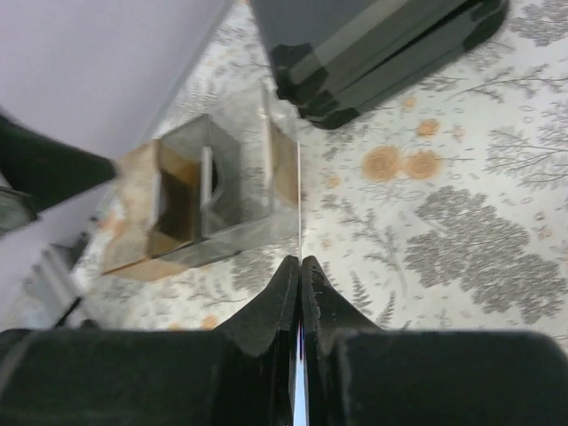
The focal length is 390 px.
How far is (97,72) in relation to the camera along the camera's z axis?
0.611m

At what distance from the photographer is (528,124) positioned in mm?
311

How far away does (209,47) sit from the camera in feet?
2.017

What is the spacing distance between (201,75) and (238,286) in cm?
34.9

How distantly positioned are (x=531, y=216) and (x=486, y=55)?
0.543 ft

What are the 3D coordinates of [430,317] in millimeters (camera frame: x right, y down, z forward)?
(118, 84, 302)

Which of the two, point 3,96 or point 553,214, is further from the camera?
point 3,96

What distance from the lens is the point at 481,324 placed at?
0.281 metres

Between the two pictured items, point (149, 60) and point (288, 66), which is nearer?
point (288, 66)

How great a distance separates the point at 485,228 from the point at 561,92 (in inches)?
5.15

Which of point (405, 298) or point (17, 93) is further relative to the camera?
point (17, 93)

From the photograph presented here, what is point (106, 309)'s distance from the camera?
1.744 feet

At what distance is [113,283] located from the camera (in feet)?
1.781

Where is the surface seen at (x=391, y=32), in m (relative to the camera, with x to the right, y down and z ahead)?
(0.090, -0.150, 0.315)

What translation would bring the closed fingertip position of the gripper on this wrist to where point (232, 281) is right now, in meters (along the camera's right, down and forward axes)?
(-0.063, 0.056, 0.277)

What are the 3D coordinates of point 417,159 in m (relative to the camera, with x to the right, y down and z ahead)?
(0.126, -0.050, 0.356)

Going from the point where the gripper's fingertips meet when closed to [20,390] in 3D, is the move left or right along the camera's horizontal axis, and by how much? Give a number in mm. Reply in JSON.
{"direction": "left", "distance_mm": 28}

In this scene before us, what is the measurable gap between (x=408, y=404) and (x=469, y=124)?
361 mm

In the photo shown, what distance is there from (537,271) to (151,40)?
2.097 ft

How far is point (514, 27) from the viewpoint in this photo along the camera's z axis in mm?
347

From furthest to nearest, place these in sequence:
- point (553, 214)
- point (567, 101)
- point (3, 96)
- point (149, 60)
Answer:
point (149, 60) > point (3, 96) > point (567, 101) > point (553, 214)

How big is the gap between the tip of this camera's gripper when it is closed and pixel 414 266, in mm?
205

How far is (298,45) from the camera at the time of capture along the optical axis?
0.345 metres

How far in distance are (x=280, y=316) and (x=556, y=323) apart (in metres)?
0.261

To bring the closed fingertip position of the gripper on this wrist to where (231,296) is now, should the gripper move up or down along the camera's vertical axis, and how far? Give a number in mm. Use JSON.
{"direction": "down", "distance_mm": 72}

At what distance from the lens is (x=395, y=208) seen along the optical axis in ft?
1.152

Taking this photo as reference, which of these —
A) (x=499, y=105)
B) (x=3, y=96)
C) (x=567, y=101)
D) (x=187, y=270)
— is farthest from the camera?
(x=3, y=96)
